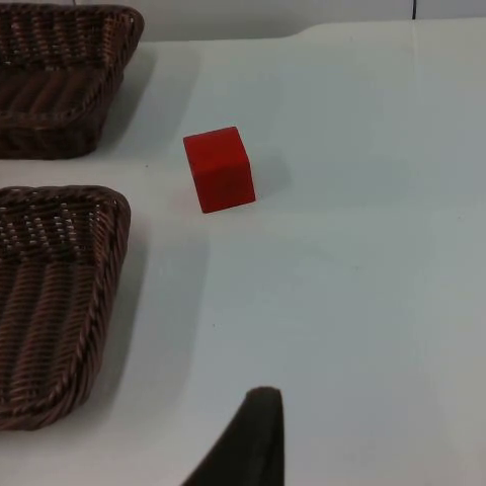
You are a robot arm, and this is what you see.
The photo shows the red cube at (220, 164), relative to the wicker basket at (55, 238), on the right.
In image terms, the vertical direction the wicker basket at (55, 238) must move to reach the red cube at (220, 164) is up.
